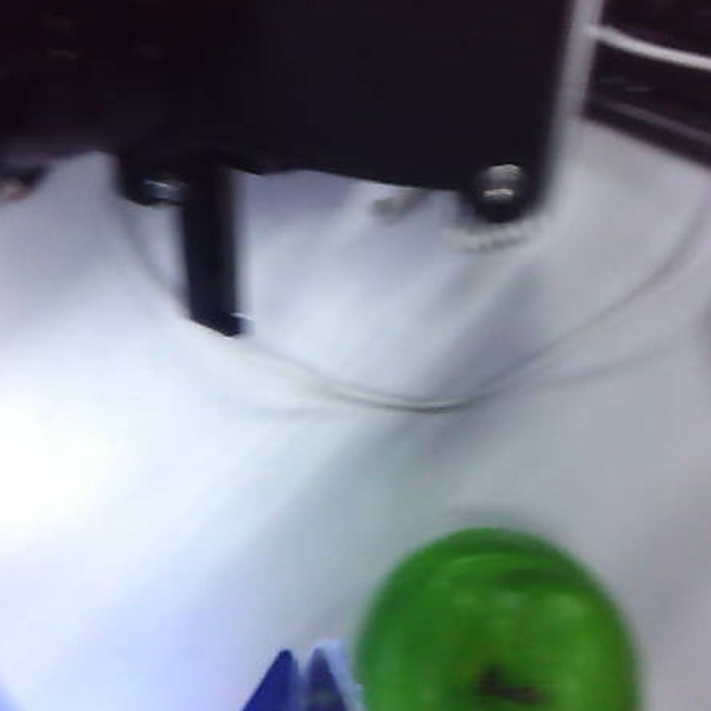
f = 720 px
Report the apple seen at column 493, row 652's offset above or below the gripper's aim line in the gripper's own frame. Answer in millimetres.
It's 75 mm down in the gripper's frame.
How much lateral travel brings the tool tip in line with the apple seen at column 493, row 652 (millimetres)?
40 mm to the right, approximately.
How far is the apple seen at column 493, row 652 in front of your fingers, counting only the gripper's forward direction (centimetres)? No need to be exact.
The apple seen at column 493, row 652: 6 cm.
